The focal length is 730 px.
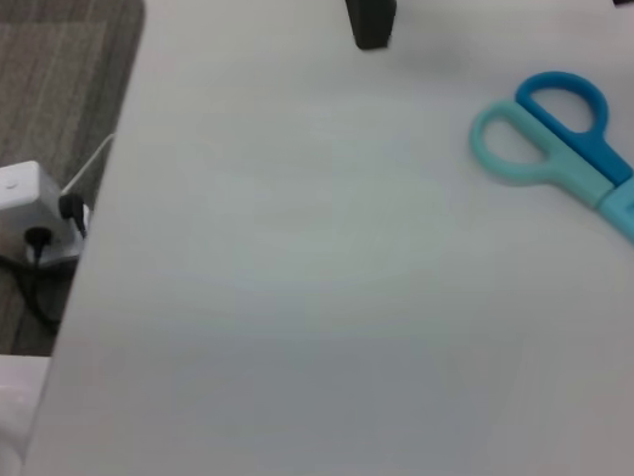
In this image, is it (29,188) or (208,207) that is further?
(29,188)

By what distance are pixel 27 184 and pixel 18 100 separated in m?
0.24

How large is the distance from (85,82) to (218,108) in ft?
3.55

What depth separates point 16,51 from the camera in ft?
4.43

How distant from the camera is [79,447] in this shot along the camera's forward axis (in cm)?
23.5

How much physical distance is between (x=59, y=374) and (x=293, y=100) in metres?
0.13

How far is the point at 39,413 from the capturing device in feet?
0.80

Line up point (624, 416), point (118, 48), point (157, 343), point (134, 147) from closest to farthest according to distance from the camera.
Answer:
point (624, 416), point (157, 343), point (134, 147), point (118, 48)

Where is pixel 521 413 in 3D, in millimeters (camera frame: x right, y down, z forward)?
(62, 53, 221)

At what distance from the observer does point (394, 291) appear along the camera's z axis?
0.25 m

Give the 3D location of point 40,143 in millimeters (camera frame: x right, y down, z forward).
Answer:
(-454, -156, 1247)

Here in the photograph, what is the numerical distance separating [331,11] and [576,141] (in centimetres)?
11.7

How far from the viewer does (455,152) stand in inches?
10.59

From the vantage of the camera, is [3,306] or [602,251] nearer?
[602,251]

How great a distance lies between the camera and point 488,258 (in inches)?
9.72

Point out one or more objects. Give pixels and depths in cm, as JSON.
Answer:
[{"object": "scissors", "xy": [605, 201], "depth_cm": 24.3}]

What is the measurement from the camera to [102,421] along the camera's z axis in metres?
0.24

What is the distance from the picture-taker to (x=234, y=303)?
0.25 metres
